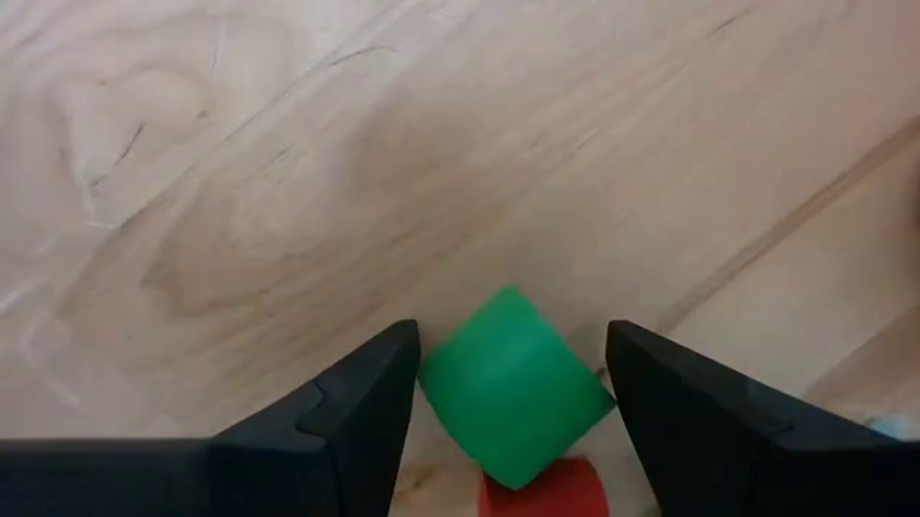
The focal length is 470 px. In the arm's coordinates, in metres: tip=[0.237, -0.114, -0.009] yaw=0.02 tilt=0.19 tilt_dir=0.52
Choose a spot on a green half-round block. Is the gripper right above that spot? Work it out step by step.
Green half-round block: pixel (519, 397)
Spot straight below the gripper: (506, 344)
Gap right in the picture: about -0.001 m
Gap up in the picture: about -0.005 m
Picture right, in the arm's axes = (cos(yaw), sin(yaw)) = (cos(0.02), sin(0.02)) = (1.000, 0.020)
Picture up, in the arm's axes = (-sin(yaw), cos(yaw)) = (-0.020, 1.000)
Move = gap right * picture right + gap up * picture up = -0.001 * (1.000, 0.020) + (-0.005) * (-0.020, 1.000) = (-0.001, -0.005) m
Goal = tip + move = (0.237, -0.114) + (-0.001, -0.005) = (0.236, -0.119) m
Length of the move = sqrt((-0.001)^2 + (-0.005)^2) = 0.005 m
Lined up (within 0.02 m)? 0.005 < 0.02, so yes
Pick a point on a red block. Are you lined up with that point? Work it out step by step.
Red block: pixel (564, 493)
Spot straight below the gripper: (506, 344)
Gap right in the picture: about 0.011 m
Gap up in the picture: about -0.034 m
Picture right, in the arm's axes = (cos(yaw), sin(yaw)) = (cos(0.02), sin(0.02)) = (1.000, 0.020)
Picture up, in the arm's axes = (-sin(yaw), cos(yaw)) = (-0.020, 1.000)
Move = gap right * picture right + gap up * picture up = 0.011 * (1.000, 0.020) + (-0.034) * (-0.020, 1.000) = (0.012, -0.034) m
Goal = tip + move = (0.237, -0.114) + (0.012, -0.034) = (0.249, -0.148) m
Length of the move = sqrt(0.012^2 + (-0.034)^2) = 0.036 m
Lined up (within 0.02 m)? 0.036 >= 0.02, so no
